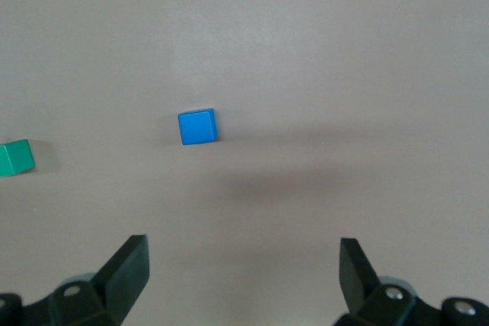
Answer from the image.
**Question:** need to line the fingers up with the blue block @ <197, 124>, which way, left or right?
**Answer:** Left for the blue block @ <197, 124>.

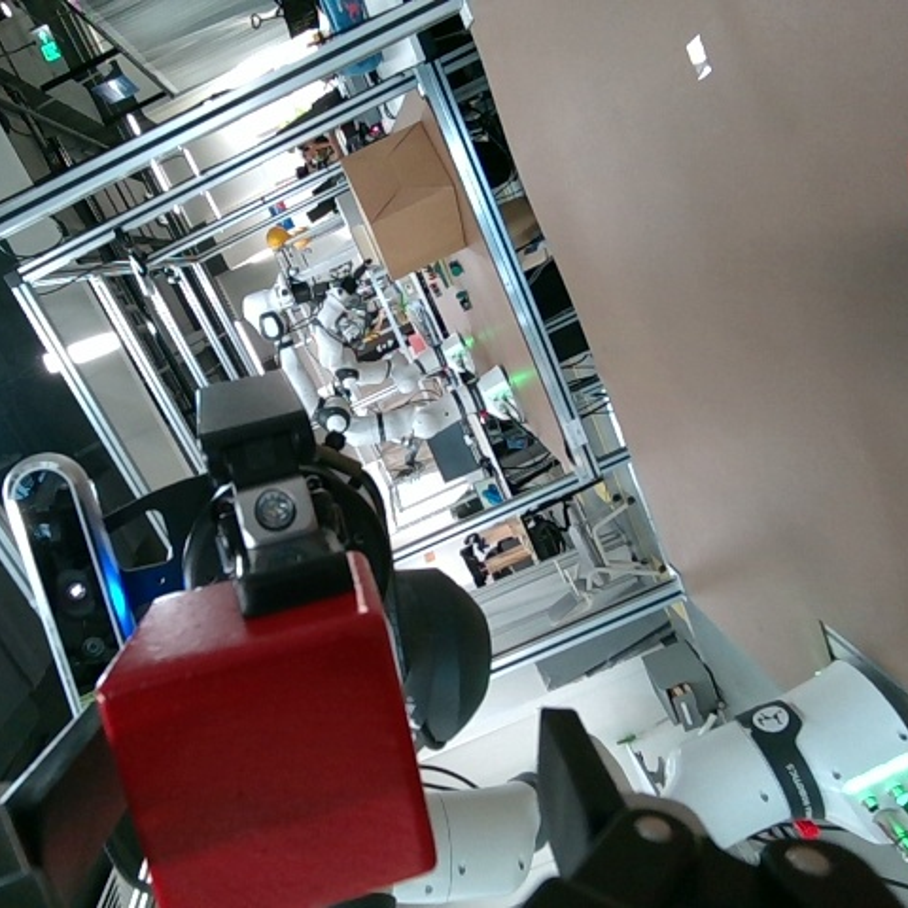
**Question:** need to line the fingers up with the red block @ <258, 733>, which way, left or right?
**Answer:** Left for the red block @ <258, 733>.

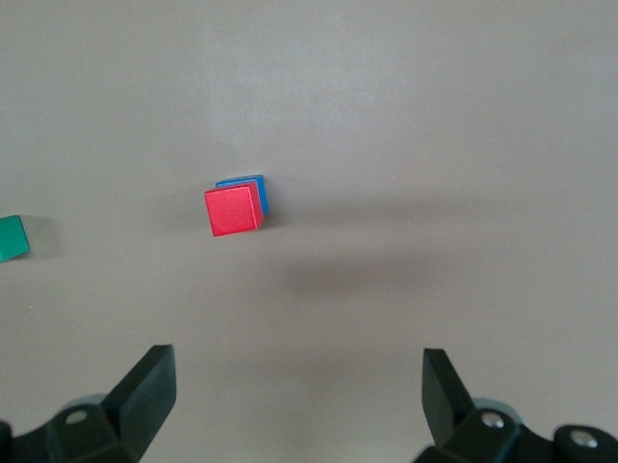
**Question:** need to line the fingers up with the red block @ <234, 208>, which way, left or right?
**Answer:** Left for the red block @ <234, 208>.

